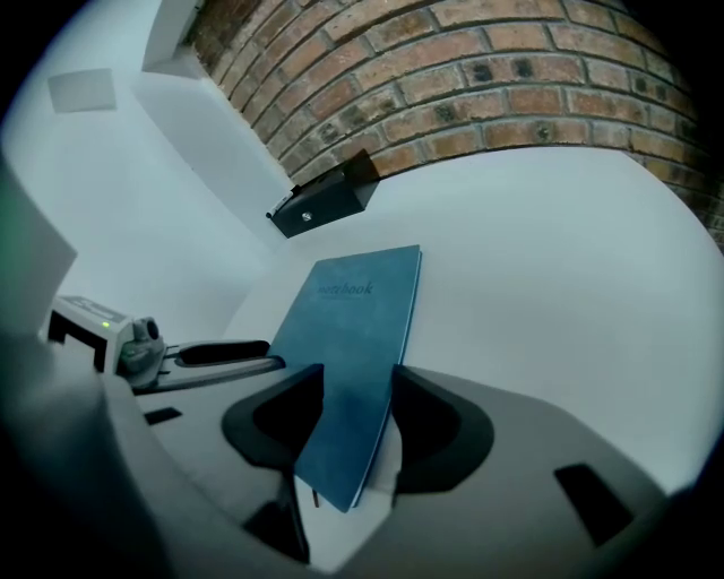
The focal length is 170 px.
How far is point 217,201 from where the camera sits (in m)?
0.30

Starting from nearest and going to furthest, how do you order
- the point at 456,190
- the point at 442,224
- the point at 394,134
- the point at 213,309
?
the point at 442,224 < the point at 456,190 < the point at 394,134 < the point at 213,309

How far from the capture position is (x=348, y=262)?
197mm

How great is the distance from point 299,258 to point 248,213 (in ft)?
0.68

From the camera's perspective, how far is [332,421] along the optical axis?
0.11m

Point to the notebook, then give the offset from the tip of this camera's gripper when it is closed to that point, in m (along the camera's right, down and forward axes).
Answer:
(360, 312), offset (0.007, -0.029, 0.041)

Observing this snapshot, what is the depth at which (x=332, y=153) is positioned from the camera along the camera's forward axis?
34.3 centimetres

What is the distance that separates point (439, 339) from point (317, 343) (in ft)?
0.34

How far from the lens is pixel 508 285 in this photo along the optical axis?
0.10 m

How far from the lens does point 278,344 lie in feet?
0.55

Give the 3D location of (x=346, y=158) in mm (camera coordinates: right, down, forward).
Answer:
(-32, -295, 347)

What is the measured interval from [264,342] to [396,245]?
0.19m

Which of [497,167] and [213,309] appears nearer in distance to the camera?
[497,167]

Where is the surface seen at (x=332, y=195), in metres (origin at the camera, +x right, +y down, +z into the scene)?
(-0.051, -0.161, 0.284)

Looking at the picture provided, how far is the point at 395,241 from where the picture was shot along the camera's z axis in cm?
20.0

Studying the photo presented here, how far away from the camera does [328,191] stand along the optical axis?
0.28 meters

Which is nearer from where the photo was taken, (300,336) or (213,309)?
(300,336)

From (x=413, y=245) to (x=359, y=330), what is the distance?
0.10 meters
